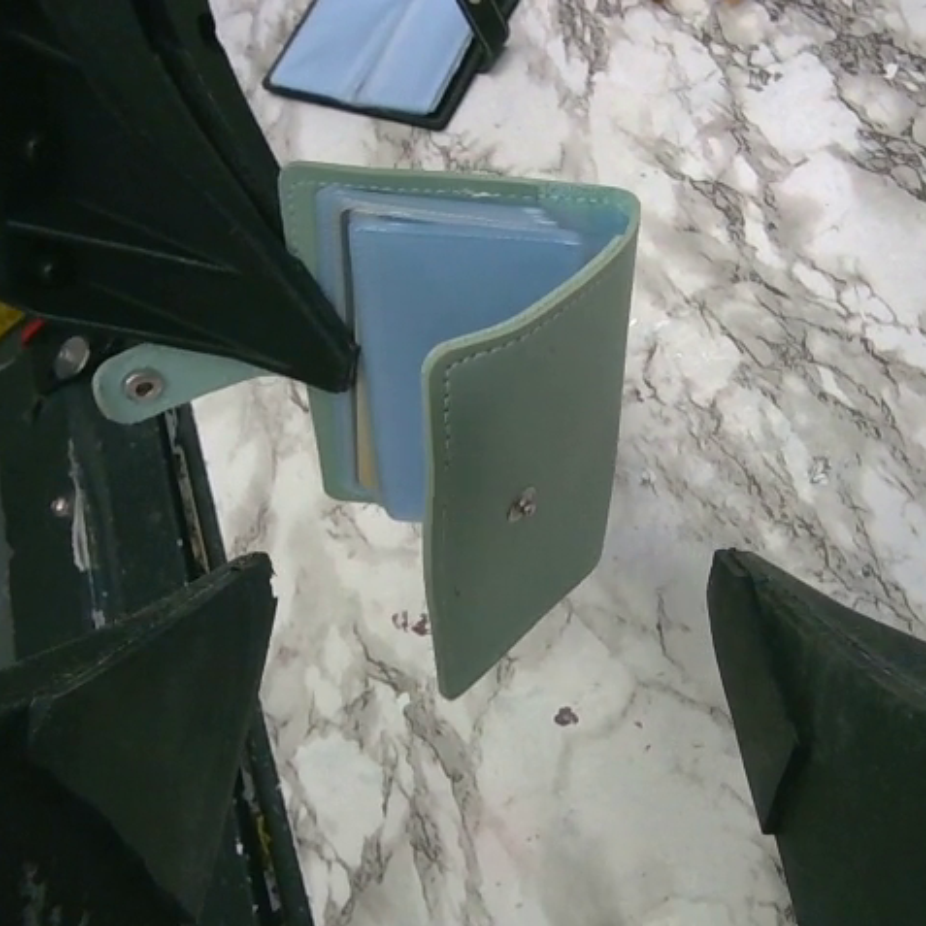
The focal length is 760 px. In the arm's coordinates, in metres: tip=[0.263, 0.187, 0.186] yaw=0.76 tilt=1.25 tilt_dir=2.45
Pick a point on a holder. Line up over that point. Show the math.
Holder: pixel (480, 369)
Going straight down, the gripper lands at: (666, 663)
Error right in the picture ≈ 0.011 m (as if seen from straight overhead; perspective puts the point's pixel left of the landing spot)
Error up in the picture ≈ 0.026 m
Picture right, in the arm's axes = (cos(yaw), sin(yaw)) = (cos(0.76), sin(0.76)) = (0.725, 0.689)
Picture up, in the arm's axes = (-sin(yaw), cos(yaw)) = (-0.689, 0.725)
Move = error right × picture right + error up × picture up = 0.011 × (0.725, 0.689) + 0.026 × (-0.689, 0.725) = (-0.010, 0.026) m
Target = tip + move = (0.263, 0.187) + (-0.010, 0.026) = (0.253, 0.213) m
Distance to move = √((-0.010)² + 0.026²) = 0.028 m
Lined up to begin with (within 0.02 m)? 0.028 ≥ 0.02, so no
